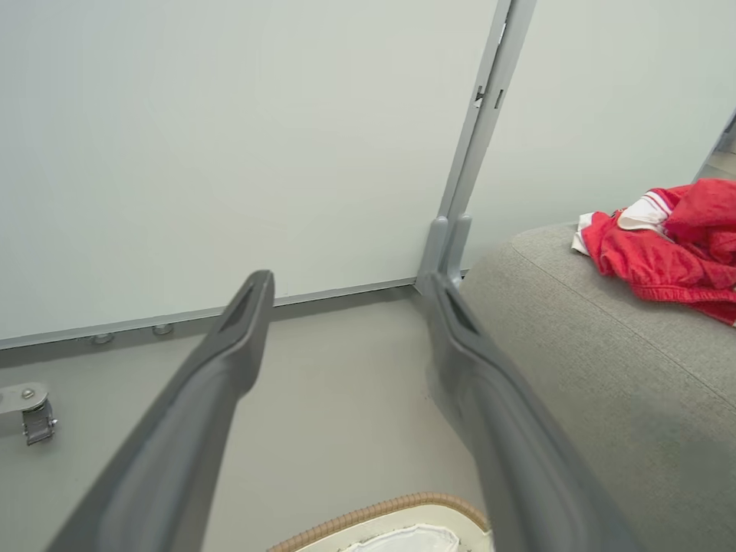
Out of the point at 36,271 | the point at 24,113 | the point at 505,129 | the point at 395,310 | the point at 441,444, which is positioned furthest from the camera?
the point at 395,310

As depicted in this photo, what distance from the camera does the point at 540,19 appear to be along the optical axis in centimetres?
66.7

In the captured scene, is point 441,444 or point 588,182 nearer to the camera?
point 441,444

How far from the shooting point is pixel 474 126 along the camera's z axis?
29.18 inches

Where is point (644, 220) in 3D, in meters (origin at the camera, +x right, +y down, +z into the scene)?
(0.327, -0.066, 0.457)

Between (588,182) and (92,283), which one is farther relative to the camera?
(588,182)

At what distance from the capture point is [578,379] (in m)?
0.443

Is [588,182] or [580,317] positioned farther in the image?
[588,182]

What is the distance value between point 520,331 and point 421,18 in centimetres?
49.1

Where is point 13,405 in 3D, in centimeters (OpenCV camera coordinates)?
(-48.4, 17.9, 45.8)

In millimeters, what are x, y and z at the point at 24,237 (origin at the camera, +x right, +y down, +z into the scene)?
(-474, -53, 463)

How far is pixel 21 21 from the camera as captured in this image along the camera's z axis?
13.71 inches

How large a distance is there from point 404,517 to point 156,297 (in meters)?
0.502

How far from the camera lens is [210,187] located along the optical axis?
552 mm

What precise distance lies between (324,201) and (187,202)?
23.2 cm

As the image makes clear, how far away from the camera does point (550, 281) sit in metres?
0.494

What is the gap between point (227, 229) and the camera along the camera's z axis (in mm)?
604

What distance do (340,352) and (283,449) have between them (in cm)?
23.1

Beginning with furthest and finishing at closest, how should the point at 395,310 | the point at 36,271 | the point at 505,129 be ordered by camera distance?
1. the point at 395,310
2. the point at 505,129
3. the point at 36,271

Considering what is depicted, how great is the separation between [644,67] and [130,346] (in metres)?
1.251

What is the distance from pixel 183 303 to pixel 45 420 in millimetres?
256

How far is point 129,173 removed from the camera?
1.597ft

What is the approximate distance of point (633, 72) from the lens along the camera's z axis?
33.52 inches
